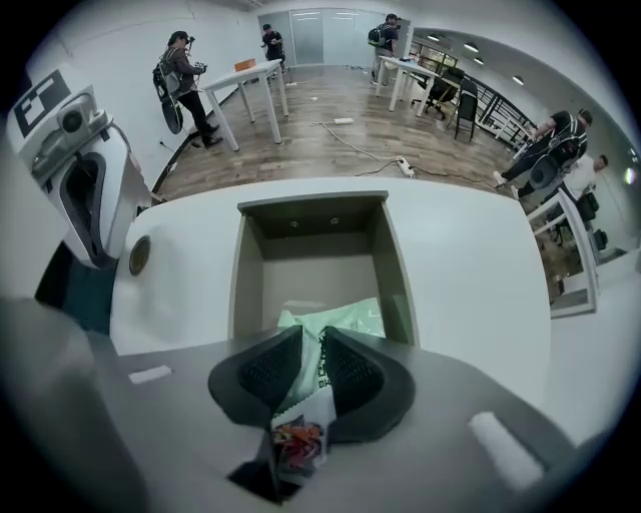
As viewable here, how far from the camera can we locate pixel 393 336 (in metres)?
0.094

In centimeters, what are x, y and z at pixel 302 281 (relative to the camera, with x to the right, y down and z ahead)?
(-1.1, 2.6, 13.5)

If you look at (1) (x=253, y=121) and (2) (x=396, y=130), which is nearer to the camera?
(2) (x=396, y=130)

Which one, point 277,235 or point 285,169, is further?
point 285,169

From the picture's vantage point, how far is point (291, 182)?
18.2 cm

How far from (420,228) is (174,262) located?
29.8 centimetres

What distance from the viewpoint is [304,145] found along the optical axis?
4.508ft

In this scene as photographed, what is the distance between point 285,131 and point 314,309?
6.698ft

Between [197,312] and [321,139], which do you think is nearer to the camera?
[197,312]

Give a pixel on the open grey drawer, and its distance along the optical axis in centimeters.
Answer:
(309, 214), 11.9 centimeters

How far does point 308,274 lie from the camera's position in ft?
0.448

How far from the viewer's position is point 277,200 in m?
0.105

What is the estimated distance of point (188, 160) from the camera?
1526mm

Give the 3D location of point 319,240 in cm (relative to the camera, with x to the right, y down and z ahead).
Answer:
(0.5, -1.1, 14.7)

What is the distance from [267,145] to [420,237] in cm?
182.5

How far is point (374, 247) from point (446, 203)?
0.465 ft

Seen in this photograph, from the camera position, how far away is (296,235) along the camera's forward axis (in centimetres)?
14.7

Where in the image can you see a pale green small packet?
(339, 320)

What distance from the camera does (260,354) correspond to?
0.057 meters
